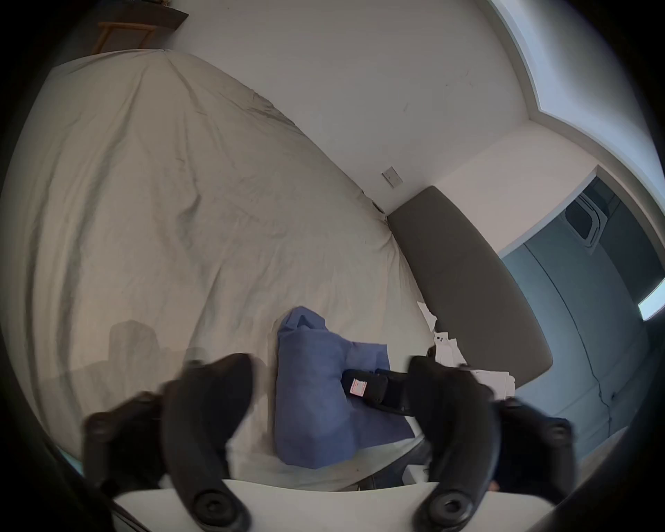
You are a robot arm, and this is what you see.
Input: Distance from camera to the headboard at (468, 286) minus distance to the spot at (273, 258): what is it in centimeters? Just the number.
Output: 57.6
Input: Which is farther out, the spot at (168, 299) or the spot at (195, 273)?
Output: spot at (195, 273)
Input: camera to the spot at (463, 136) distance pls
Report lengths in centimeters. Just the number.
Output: 110.9
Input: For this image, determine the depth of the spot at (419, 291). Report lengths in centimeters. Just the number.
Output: 107.2
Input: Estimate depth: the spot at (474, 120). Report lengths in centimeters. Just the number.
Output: 99.2
